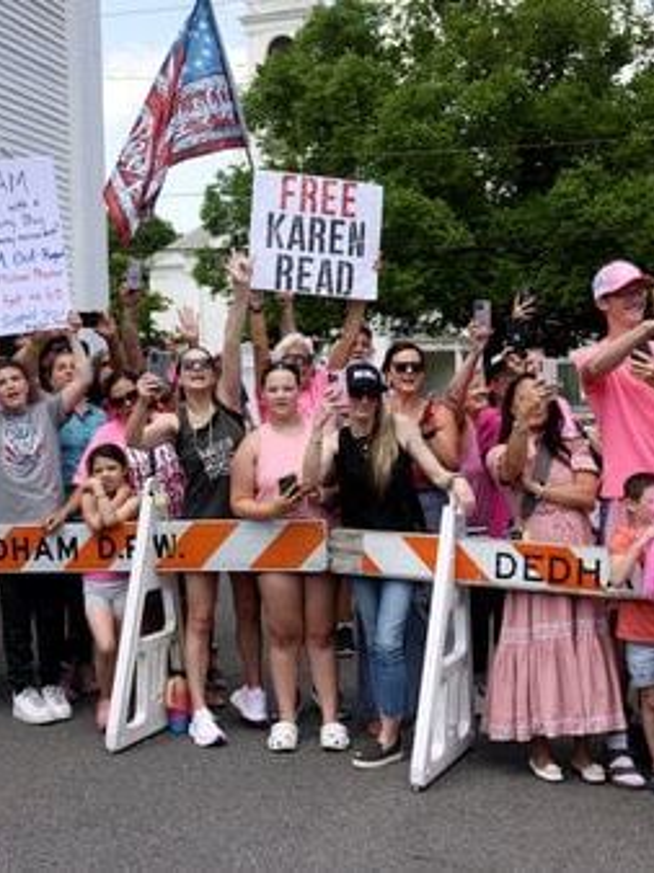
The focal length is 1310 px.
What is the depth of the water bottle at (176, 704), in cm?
624.6
